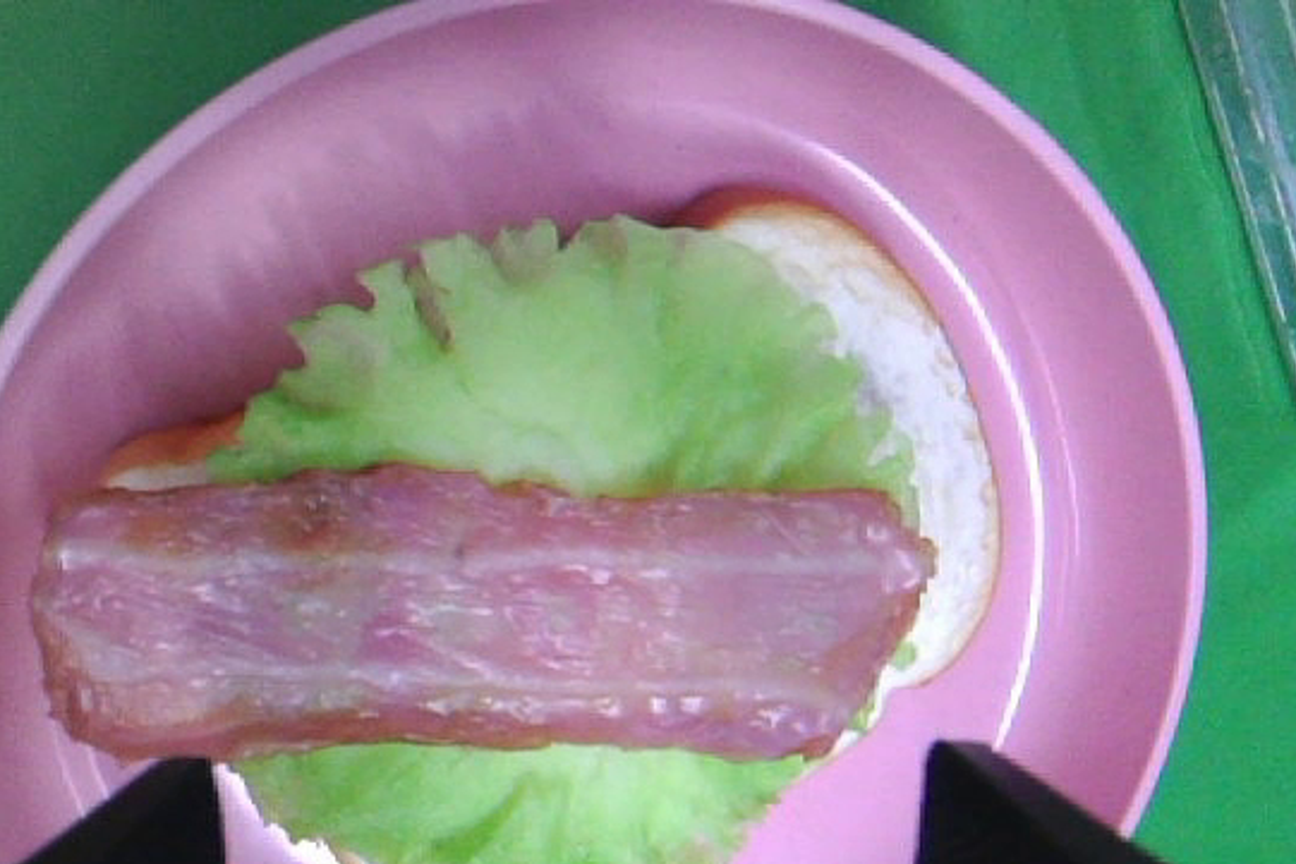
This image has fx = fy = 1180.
How much length does the bacon at column 386, row 604 have? (Unit: m) Digits only.
0.135
How wide is the bacon at column 386, row 604, for grasping purposes? (Unit: m) Digits only.
0.042
